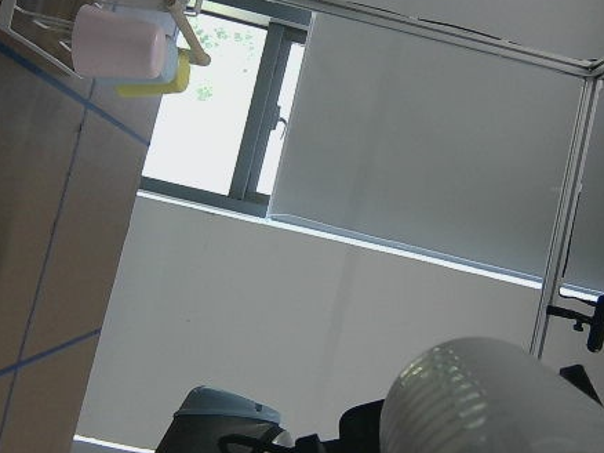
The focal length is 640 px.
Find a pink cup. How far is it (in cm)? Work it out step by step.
Position in the image: (113, 44)
Endpoints: (117, 76), (120, 15)
Size in the image = √((120 - 117)² + (76 - 15)²) = 61 px
Physical size ≈ 6.3 cm
Distance = focal length × physical size / size in the image = 640 × 6.3 / 61 = 66.1 cm
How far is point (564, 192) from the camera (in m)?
1.401
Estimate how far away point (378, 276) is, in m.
2.472
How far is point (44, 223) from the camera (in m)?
0.911
